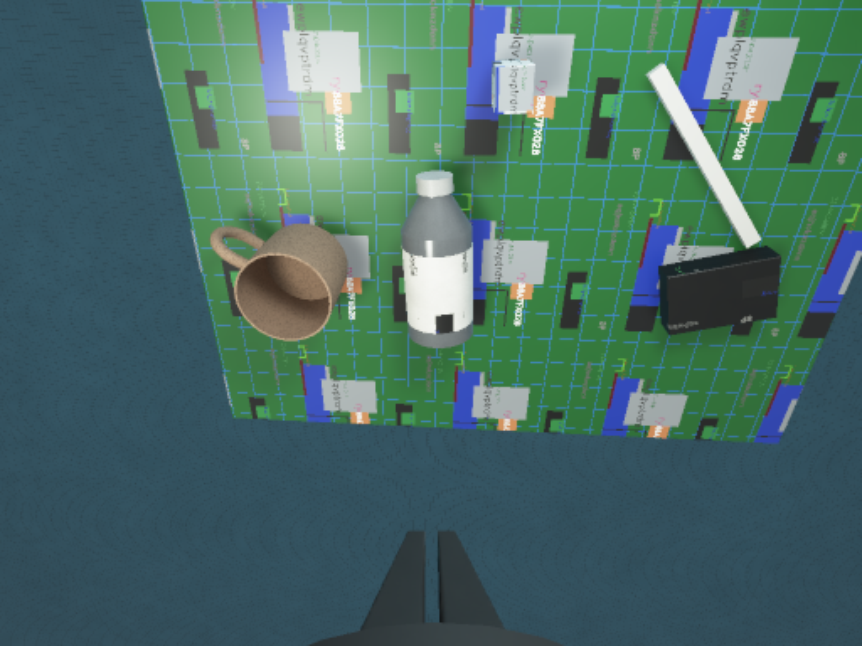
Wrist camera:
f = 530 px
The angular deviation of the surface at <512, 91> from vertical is 90 degrees.
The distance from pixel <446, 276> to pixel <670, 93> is 8.7 inches.
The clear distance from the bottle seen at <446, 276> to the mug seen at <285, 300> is 2.2 inches.
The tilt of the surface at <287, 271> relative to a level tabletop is 0 degrees.
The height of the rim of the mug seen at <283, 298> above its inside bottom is 2.8 inches.
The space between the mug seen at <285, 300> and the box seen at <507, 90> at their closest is 7.1 inches.
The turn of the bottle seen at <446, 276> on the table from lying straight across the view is 87 degrees.
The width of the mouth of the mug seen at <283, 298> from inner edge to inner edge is 3.1 inches.
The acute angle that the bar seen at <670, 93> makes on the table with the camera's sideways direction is 51 degrees.
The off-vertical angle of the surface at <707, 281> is 90 degrees.
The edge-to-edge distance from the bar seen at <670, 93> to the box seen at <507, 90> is 3.6 inches.
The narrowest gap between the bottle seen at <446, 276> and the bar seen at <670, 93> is 6.5 inches.
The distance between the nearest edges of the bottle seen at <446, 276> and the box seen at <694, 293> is 6.7 inches.
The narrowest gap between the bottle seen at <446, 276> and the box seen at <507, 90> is 2.3 inches.
